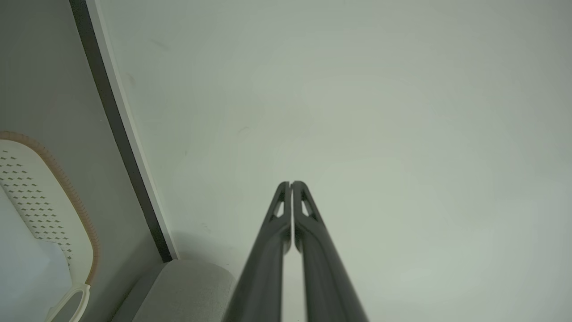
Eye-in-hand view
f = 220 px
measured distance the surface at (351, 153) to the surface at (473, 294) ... 36.2 in.
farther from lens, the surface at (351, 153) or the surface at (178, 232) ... The surface at (178, 232).
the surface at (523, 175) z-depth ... 25.1 in.
